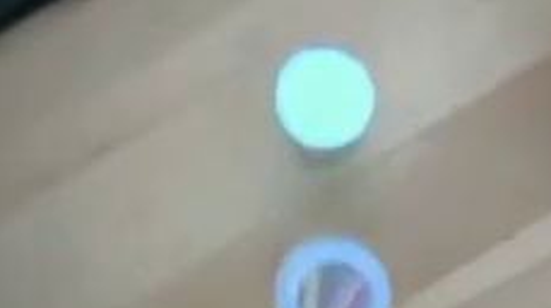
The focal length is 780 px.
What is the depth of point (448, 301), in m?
0.269
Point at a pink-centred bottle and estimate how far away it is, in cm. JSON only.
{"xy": [335, 297], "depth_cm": 21.0}
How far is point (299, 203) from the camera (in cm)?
26.6
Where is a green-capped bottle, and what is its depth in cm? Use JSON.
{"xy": [323, 97], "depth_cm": 20.3}
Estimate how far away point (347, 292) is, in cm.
21.1
